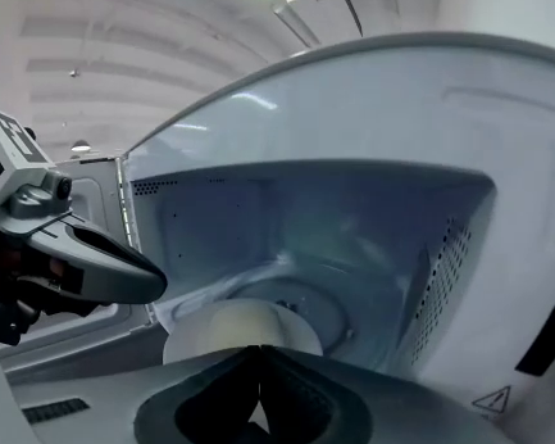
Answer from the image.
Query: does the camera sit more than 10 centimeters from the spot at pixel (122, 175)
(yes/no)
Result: yes
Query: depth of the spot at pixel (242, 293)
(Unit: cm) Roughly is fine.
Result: 28
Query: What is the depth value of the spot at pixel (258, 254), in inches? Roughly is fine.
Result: 16
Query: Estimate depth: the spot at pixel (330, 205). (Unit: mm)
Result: 329
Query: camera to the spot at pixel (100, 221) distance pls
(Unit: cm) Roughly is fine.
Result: 17
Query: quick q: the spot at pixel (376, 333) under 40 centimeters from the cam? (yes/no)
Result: yes
